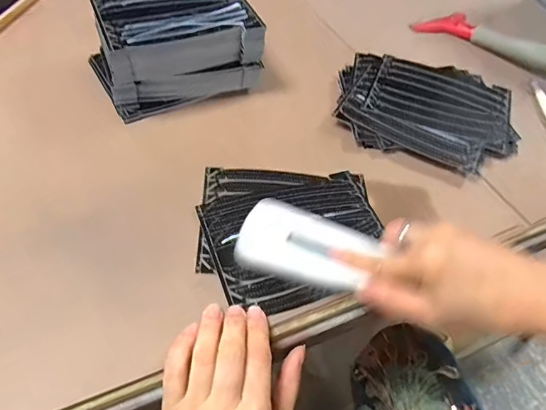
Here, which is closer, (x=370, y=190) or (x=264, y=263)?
(x=264, y=263)

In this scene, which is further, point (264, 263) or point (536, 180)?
point (536, 180)

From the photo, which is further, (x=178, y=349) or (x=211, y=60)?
(x=211, y=60)

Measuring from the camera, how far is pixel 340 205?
41.0 cm

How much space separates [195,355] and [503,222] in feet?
1.035

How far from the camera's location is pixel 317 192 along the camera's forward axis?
0.417m

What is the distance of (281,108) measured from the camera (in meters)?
0.495

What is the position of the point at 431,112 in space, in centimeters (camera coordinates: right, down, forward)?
(17.9, -10.5, 49.7)

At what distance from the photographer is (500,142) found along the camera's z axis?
471 millimetres

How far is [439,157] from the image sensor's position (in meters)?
0.458

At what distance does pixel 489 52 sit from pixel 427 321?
466mm

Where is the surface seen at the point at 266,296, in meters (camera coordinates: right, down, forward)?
(-0.005, 0.073, 0.341)

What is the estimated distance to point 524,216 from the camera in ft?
1.401

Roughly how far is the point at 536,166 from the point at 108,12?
1.576 feet

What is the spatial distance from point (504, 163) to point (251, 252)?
311 millimetres

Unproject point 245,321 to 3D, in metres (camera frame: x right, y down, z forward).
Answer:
(-0.020, 0.086, 0.316)

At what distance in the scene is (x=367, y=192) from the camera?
1.414ft

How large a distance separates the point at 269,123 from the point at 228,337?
0.857ft

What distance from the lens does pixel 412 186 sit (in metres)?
0.437

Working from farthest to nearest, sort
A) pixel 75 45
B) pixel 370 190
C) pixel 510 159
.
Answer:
pixel 75 45 → pixel 510 159 → pixel 370 190

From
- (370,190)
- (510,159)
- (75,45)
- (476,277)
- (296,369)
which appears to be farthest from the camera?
(75,45)

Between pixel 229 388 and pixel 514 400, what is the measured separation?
3.419 feet

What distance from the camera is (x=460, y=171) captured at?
0.448 meters
